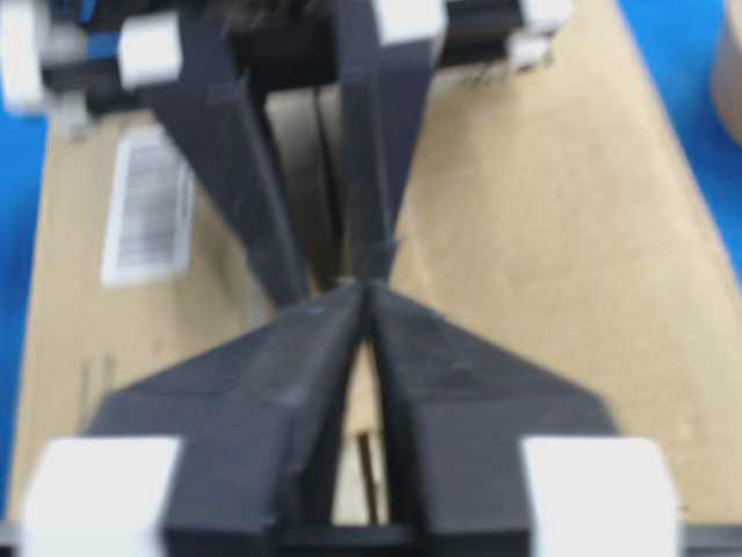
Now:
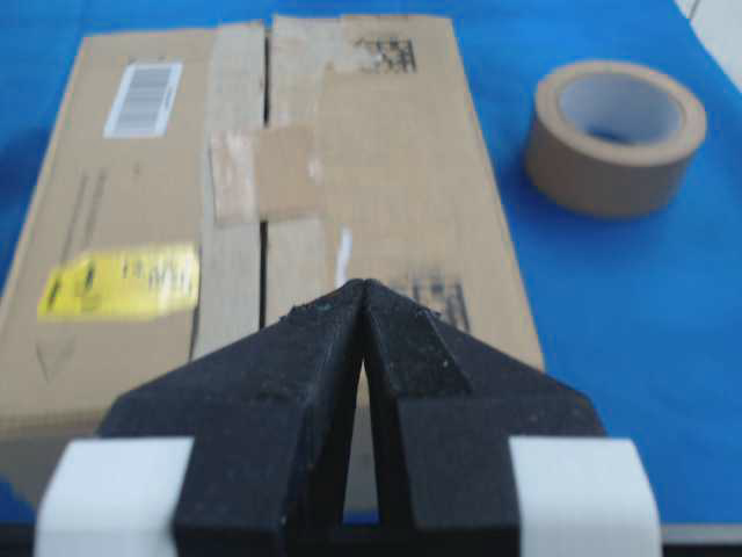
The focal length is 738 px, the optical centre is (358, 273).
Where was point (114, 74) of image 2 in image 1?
[103, 163]
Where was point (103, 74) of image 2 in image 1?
[89, 166]
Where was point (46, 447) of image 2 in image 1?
out of view
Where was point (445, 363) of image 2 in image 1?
on the gripper
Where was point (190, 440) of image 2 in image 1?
on the gripper
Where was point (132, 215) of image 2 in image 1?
hidden
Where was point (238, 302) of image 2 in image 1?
out of view
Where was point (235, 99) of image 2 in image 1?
hidden
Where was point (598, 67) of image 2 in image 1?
out of view
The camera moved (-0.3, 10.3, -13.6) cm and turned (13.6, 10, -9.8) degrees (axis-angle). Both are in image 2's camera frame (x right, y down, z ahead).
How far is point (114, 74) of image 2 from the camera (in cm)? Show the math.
Match in image 1: (103, 163)
Lens distortion: small
With the camera's turn undone = (103, 163) rotated by (-13.6, -10, 9.8) degrees = (-37, 281)
Shift in y = 281 − 74 = 207 px
Pixels from centre = 281 − 273 = 8 px
Depth = (focal length × move down − pixels from centre × move ahead) / shift = (738 × 10.3 − 8 × (-13.6)) / 207 = (7601.4 − (-108.8)) / 207 = 7710.2 / 207 = 37.2 cm
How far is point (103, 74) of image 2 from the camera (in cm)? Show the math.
Match in image 1: (89, 166)
Lens distortion: small
With the camera's turn undone = (89, 166) rotated by (-13.6, -10, 9.8) degrees = (-54, 281)
Shift in y = 281 − 74 = 207 px
Pixels from centre = 281 − 273 = 8 px
Depth = (focal length × move down − pixels from centre × move ahead) / shift = (738 × 10.3 − 8 × (-13.6)) / 207 = (7601.4 − (-108.8)) / 207 = 7710.2 / 207 = 37.2 cm
